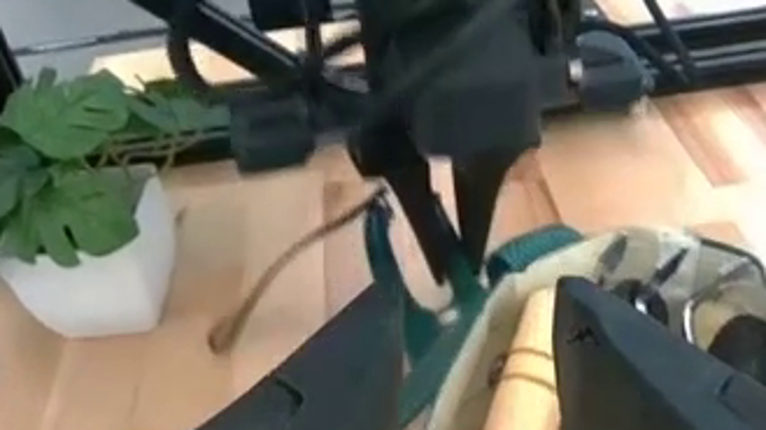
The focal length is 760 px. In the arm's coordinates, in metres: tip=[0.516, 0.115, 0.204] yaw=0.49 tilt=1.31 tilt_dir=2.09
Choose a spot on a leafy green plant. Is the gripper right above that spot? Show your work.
Leafy green plant: at (47, 163)
Going straight down, the gripper lands: below the image
Gap right in the image ≈ -0.179 m
Gap up in the image ≈ 0.192 m
Image right, in the arm's axes = (cos(yaw), sin(yaw)) = (cos(0.49), sin(0.49)) = (0.882, 0.471)
Image up, in the arm's axes = (-sin(yaw), cos(yaw)) = (-0.471, 0.882)
Move = gap right × image right + gap up × image up = -0.179 × (0.882, 0.471) + 0.192 × (-0.471, 0.882) = (-0.248, 0.085) m
Goal = tip + move = (0.516, 0.115) + (-0.248, 0.085) = (0.268, 0.200) m
Length of the move = √((-0.248)² + 0.085²) = 0.262 m
Lined up (within 0.02 m)? 0.262 ≥ 0.02, so no
